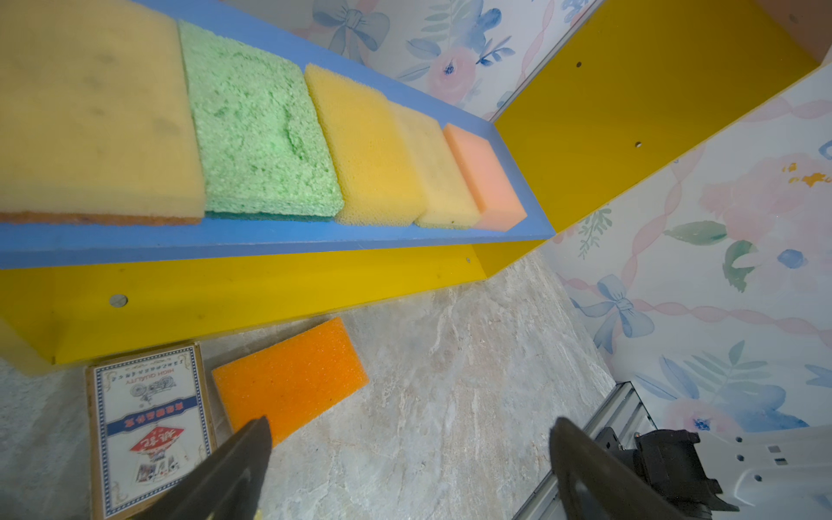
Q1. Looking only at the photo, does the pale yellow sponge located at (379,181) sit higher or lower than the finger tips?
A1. In the photo, the pale yellow sponge located at (379,181) appears higher than the finger tips.

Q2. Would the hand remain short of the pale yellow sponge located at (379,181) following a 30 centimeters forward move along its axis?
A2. no

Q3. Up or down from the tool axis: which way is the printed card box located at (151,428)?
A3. To aim directly at the printed card box located at (151,428), the end effector must shift, in its own frame, down.

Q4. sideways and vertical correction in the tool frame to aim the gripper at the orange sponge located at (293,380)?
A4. Aligning the claw with the orange sponge located at (293,380) in the gripper's own frame takes 9.7 centimeters to the left and 10.5 centimeters down.

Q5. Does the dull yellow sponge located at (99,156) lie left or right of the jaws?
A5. I'd say left.

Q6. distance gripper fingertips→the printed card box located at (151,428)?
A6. Distance is 19.6 centimeters.

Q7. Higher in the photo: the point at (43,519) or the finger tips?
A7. The finger tips are higher in the photo.

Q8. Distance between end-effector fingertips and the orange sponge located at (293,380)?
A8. Close to 18.8 centimeters.

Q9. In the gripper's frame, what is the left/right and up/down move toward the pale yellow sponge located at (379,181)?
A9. Move the gripper 1.7 centimeters to the left and 4.9 centimeters up.

